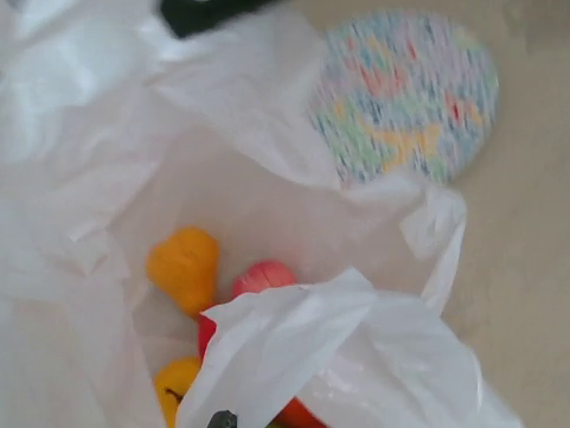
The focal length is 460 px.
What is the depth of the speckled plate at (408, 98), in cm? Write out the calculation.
Actual size ≈ 17.9 cm
Opposite edges: (313, 97), (498, 97)
Size in the image = 498 - 313 = 185 px
Depth = focal length · actual size / size in the image = 460 · 17.9 / 185 = 44.5 cm
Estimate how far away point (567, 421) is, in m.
0.308
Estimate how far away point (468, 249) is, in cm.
37.9
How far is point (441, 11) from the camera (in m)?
0.489
